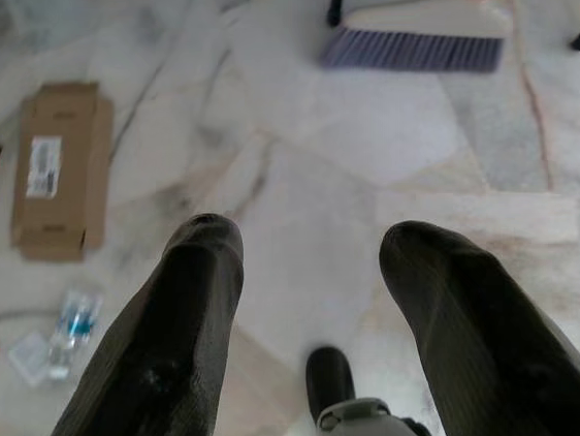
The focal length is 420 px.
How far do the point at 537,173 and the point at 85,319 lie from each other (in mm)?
769

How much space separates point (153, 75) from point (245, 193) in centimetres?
29.2

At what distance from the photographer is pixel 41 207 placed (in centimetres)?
67.5

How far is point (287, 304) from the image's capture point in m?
0.663

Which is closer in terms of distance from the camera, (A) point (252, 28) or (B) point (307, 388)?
(B) point (307, 388)

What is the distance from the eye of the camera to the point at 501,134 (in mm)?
693

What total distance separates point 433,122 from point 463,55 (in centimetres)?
12.0

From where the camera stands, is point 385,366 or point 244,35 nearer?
point 385,366

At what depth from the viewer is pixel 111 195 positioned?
27.19 inches

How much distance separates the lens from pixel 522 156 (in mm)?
689

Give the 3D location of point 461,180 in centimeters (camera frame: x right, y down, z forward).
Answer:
(28.6, -6.2, 68.5)

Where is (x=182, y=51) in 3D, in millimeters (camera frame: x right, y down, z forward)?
(-202, -311, 765)

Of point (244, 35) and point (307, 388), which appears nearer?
point (307, 388)

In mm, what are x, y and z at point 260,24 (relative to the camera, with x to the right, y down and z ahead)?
(-55, -359, 760)

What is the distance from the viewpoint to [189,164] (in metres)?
0.698

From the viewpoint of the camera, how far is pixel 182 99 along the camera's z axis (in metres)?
0.731

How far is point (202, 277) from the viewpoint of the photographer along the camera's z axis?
66 millimetres

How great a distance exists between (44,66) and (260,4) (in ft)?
1.404

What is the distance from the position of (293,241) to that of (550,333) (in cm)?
61.4

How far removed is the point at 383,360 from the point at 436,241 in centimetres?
62.0

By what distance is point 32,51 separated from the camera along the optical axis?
2.593 feet
